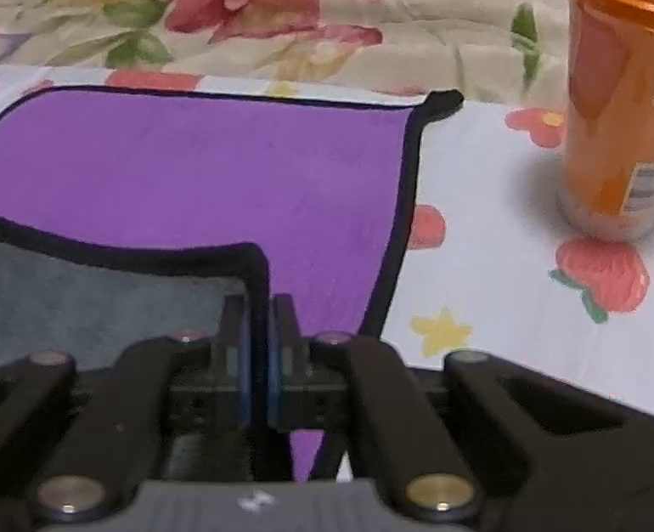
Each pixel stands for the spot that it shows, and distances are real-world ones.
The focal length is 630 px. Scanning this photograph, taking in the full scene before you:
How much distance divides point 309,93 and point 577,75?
0.18 meters

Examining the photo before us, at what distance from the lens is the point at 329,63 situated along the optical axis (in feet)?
1.51

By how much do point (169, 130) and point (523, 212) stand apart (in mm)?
211

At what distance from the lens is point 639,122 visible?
0.23 meters

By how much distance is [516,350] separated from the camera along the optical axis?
24.8 centimetres

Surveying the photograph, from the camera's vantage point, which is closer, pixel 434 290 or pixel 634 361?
pixel 634 361

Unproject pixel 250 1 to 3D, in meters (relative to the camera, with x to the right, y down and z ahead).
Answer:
(-0.067, -0.241, 0.538)

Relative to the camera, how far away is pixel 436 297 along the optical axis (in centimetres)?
27.0

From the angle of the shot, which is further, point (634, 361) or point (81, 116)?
point (81, 116)

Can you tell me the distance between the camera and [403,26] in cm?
50.0

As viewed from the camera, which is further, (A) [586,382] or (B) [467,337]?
(B) [467,337]

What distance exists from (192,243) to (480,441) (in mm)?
234

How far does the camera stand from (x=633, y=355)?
239 mm

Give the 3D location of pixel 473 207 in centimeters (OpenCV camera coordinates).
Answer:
(7.4, -2.8, 30.9)

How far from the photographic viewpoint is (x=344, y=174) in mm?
326

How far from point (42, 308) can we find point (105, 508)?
0.14m

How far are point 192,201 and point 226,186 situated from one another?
2.0 cm

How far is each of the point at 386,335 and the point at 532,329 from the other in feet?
0.20

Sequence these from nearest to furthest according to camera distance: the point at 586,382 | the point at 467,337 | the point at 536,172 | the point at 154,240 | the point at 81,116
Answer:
the point at 586,382, the point at 467,337, the point at 154,240, the point at 536,172, the point at 81,116

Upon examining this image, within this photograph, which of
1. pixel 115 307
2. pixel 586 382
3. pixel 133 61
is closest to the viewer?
pixel 115 307

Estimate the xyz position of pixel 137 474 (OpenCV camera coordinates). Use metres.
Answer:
(-0.020, 0.023, 0.063)

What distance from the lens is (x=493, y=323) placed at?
0.846 feet

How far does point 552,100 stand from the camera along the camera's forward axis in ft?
1.30
